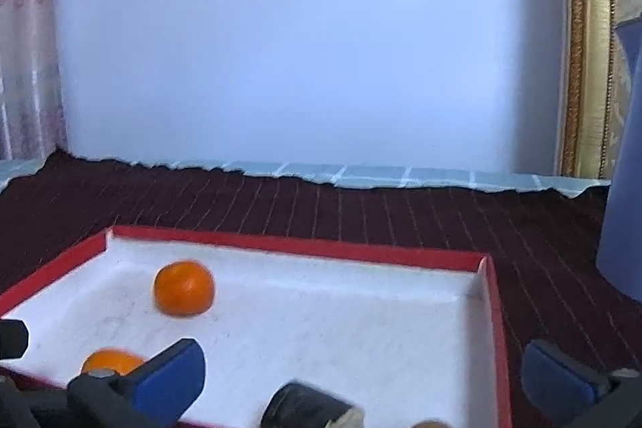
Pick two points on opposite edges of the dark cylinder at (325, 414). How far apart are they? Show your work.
Real size ≈ 4.2 cm
Endpoints: (269, 403), (363, 422)
Apparent size = √((363 − 269)² + (422 − 403)²) = 96 px
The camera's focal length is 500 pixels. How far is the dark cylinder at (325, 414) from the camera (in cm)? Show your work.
Depth = focal length × real size ÷ apparent size = 500 × 4.2 ÷ 96 = 21.9 cm
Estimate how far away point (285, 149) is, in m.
1.013
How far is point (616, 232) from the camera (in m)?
0.378
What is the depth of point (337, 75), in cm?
92.9
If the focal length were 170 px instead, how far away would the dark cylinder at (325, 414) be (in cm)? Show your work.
Depth = focal length × real size ÷ apparent size = 170 × 4.2 ÷ 96 = 7.4 cm
